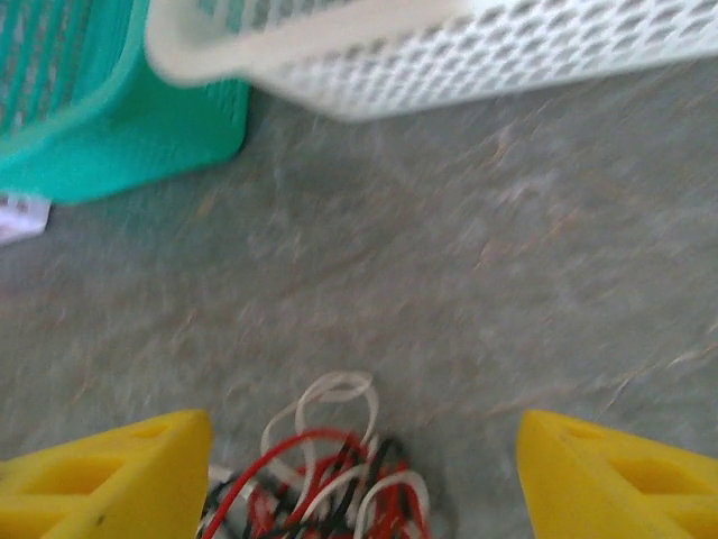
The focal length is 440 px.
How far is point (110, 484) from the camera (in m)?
0.062
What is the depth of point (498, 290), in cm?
19.5
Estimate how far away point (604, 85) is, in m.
0.196
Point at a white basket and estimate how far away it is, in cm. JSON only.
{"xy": [360, 58], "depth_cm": 16.5}
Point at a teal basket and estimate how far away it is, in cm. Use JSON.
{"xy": [93, 128], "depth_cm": 19.5}
